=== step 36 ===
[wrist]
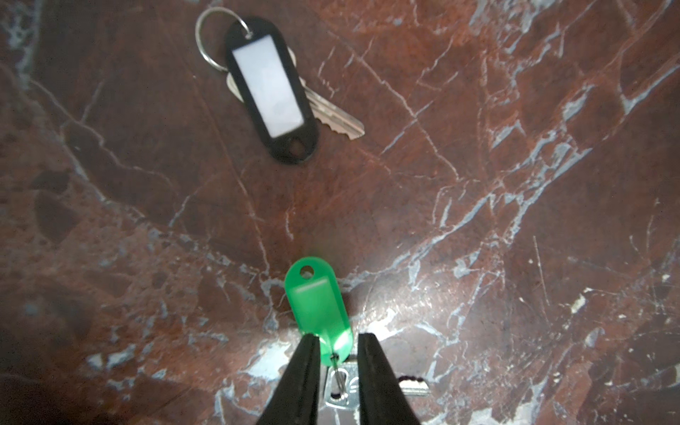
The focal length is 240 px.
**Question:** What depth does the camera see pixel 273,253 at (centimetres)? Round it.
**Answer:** 10

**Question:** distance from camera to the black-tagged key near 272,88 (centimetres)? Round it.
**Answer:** 9

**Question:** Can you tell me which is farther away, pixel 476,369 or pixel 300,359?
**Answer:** pixel 476,369

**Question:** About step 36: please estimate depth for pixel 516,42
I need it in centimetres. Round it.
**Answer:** 10

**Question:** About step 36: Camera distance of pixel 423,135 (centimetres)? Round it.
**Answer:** 10

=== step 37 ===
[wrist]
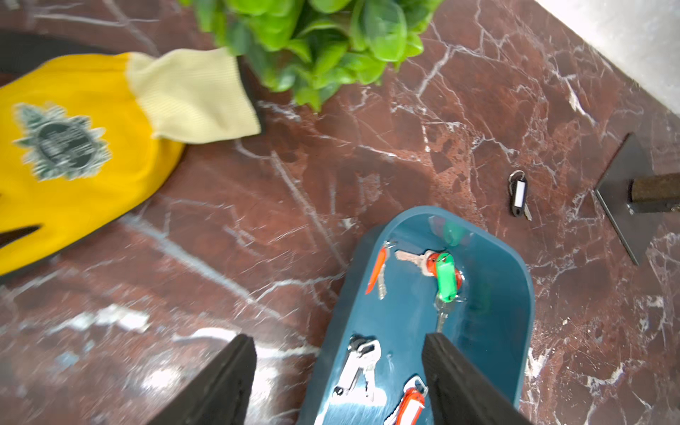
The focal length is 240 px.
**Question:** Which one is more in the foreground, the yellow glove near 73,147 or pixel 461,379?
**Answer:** pixel 461,379

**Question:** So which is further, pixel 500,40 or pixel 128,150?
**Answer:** pixel 500,40

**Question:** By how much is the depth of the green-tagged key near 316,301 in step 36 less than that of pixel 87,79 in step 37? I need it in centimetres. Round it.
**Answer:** 4

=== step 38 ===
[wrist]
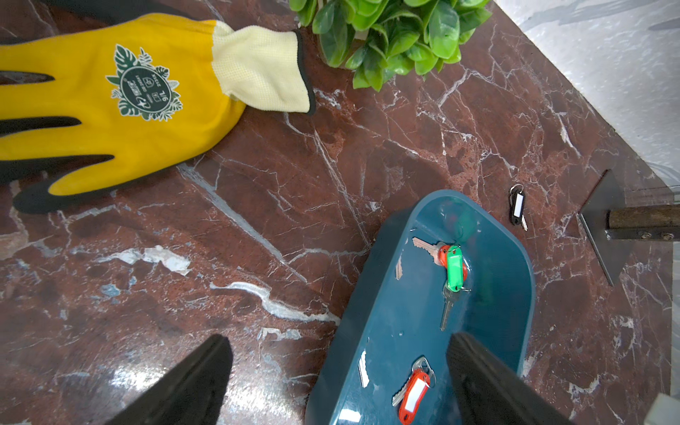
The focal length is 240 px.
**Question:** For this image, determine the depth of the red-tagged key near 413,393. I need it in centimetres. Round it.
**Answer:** 24

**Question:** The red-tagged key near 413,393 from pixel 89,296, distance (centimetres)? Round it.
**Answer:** 28

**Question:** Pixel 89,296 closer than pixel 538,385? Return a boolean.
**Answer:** True

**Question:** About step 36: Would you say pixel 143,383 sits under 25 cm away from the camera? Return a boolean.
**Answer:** True

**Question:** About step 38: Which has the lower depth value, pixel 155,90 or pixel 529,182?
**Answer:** pixel 155,90

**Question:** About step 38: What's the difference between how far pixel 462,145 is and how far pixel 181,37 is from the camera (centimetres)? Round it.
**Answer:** 14

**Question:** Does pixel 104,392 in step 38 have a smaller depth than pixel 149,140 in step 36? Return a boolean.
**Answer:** False

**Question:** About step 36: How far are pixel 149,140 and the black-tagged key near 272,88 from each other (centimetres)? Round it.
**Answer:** 5

